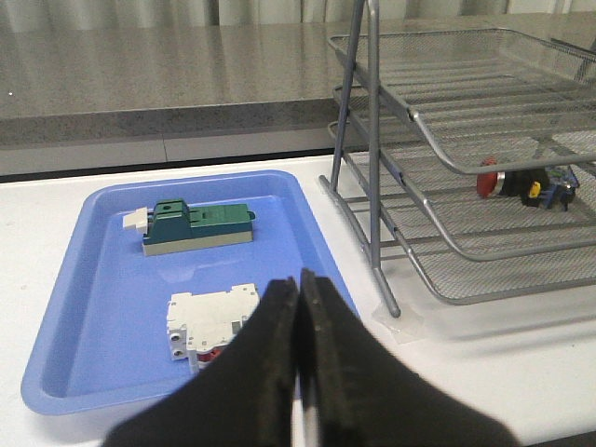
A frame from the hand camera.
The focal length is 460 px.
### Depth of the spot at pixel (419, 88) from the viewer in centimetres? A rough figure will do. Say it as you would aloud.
Fifty-four centimetres.

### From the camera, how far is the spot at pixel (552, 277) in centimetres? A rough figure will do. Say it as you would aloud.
Forty-five centimetres.

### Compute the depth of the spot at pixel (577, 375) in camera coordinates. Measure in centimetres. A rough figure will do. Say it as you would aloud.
Thirty-six centimetres.

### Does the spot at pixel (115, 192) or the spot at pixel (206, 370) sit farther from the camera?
The spot at pixel (115, 192).

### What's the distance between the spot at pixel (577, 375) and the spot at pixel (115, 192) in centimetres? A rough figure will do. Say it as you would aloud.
Fifty-two centimetres.

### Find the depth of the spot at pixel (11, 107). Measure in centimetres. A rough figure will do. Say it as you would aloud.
Sixty-five centimetres.

